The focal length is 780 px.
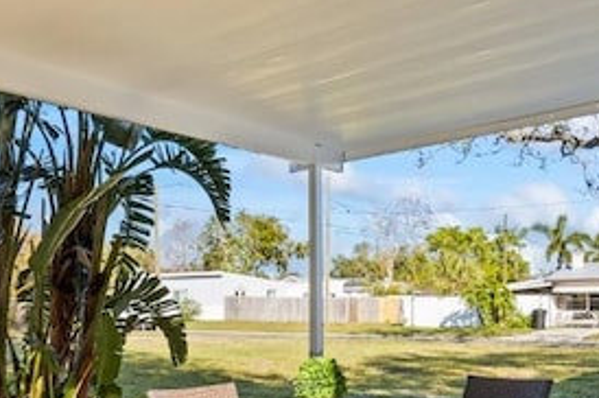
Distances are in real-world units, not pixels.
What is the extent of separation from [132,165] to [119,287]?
0.74m

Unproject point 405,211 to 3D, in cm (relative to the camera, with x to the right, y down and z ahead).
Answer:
(140, 18, 1038)

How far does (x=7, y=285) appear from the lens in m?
3.99

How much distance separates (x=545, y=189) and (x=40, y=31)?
877cm

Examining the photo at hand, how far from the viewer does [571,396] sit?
7888 mm

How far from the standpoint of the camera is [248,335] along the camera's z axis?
8.79 m

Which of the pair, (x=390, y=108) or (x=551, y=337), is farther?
(x=551, y=337)

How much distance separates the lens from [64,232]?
3.83m

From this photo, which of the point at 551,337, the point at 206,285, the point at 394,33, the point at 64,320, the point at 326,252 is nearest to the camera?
the point at 394,33

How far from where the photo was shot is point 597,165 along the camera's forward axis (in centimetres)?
1010

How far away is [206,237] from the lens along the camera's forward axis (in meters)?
7.13

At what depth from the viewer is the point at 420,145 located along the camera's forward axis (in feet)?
17.5

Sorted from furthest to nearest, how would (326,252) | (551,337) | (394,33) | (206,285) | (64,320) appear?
1. (551,337)
2. (206,285)
3. (326,252)
4. (64,320)
5. (394,33)

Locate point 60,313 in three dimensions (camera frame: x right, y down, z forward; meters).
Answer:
(-1.34, 0.65, 4.32)

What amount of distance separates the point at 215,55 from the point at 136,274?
4.77ft

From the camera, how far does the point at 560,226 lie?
1397 cm

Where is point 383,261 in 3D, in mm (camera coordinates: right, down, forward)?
(1186, 893, 10996)

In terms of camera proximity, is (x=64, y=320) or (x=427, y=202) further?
(x=427, y=202)

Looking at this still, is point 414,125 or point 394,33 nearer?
point 394,33

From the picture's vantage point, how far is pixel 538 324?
9960 mm

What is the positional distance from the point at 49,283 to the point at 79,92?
106 cm

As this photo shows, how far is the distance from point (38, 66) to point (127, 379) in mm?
4288

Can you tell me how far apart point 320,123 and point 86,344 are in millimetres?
1972
